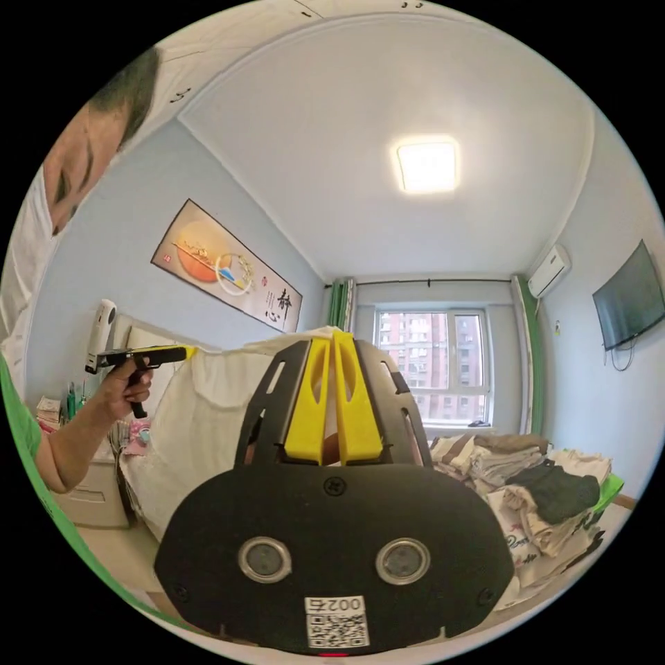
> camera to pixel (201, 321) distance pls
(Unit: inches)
63.1 in
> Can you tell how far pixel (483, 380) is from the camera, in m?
2.758 m
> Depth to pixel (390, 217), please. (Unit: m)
2.167 m
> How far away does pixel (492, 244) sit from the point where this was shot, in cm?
207.6 cm
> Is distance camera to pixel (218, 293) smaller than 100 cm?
no
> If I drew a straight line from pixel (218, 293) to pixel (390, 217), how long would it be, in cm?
223.5 cm
